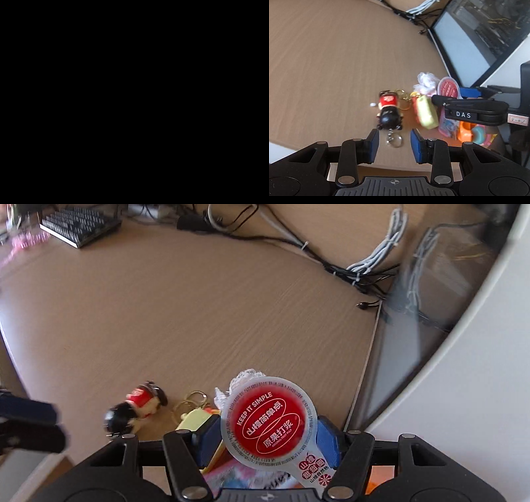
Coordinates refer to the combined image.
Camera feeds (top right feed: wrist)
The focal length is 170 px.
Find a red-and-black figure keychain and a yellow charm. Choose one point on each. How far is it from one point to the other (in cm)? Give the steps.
Red-and-black figure keychain: pixel (389, 110), depth ≈ 23.5 cm
Yellow charm: pixel (426, 114), depth ≈ 26.4 cm
Difference in the image plane ≈ 6.0 cm
Depth difference = 26.4 − 23.5 = 2.9 cm
Straight-line distance = √(difference in the image plane² + depth difference²) = √(6.0² + 2.9²) = 6.7 cm
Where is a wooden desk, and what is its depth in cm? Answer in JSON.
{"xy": [295, 47], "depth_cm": 25.8}
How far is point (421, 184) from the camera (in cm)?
6.1
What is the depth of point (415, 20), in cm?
59.3
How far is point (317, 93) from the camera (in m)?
0.227
